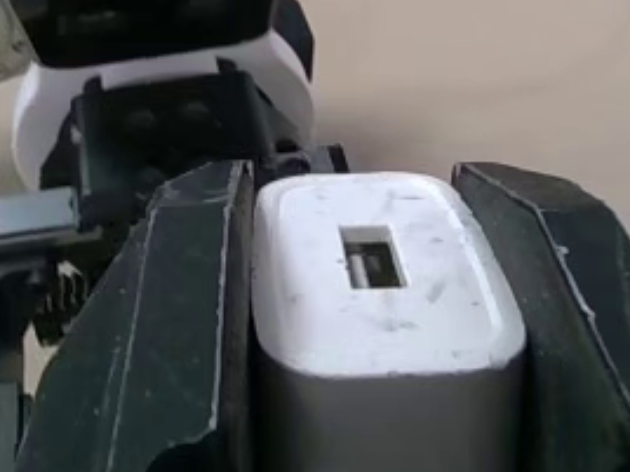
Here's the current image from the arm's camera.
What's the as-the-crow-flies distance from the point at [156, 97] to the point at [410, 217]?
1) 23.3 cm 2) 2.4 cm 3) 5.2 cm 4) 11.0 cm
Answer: 4)
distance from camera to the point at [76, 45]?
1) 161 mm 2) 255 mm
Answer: 1)
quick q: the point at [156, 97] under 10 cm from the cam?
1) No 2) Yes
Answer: 1)
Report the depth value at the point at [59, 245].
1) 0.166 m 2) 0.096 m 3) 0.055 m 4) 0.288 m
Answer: 1)
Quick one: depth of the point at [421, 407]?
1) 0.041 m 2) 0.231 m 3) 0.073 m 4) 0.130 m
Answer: 3)
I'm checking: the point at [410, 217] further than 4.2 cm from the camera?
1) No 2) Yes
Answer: 2)
